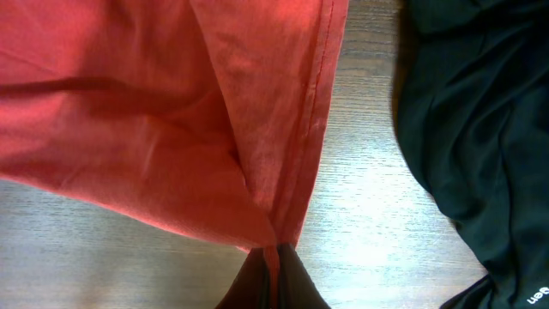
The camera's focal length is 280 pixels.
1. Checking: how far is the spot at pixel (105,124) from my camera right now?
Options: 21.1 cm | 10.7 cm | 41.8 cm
21.1 cm
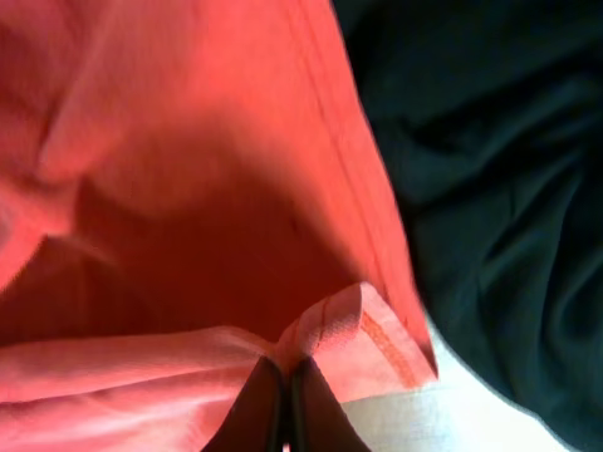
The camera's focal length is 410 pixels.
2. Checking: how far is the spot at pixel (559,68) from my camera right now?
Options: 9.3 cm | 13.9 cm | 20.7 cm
13.9 cm
